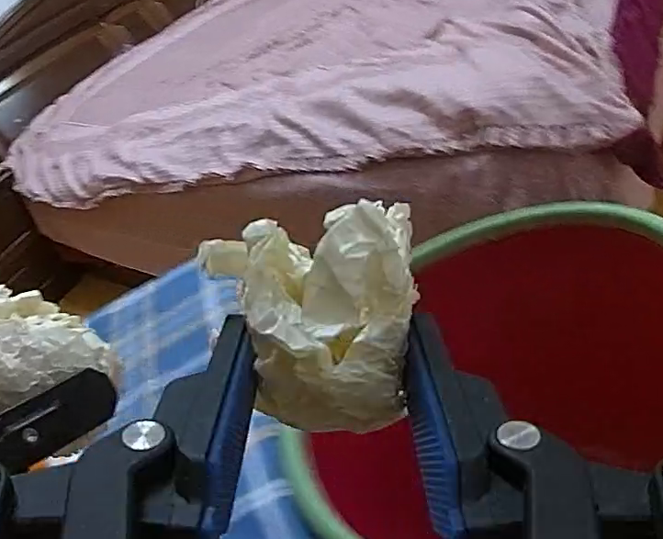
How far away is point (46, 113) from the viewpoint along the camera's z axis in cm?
195.8

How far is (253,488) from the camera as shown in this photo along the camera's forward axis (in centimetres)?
30.3

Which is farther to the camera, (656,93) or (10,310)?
(656,93)

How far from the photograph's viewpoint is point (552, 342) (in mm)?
391

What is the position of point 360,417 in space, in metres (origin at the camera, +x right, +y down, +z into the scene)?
(0.006, 0.031, 0.114)

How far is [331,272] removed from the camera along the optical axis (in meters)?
0.109

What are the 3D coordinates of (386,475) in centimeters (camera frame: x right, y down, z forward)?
(3.7, 14.4, 37.3)

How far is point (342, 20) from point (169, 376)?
1.249 meters

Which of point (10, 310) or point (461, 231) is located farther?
point (461, 231)

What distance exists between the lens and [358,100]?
838 millimetres

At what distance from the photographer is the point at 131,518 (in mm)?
66

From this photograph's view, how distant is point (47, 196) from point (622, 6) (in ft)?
5.366

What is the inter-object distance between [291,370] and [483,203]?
626mm

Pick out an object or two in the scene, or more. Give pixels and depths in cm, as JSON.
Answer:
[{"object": "smaller crumpled tissue wad", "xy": [329, 330], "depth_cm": 10.9}, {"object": "bin", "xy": [580, 330], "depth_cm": 37.2}]

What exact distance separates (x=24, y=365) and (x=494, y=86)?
2.088 feet

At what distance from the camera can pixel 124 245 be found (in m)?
1.479

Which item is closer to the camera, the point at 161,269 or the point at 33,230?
the point at 161,269

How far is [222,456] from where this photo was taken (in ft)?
0.275
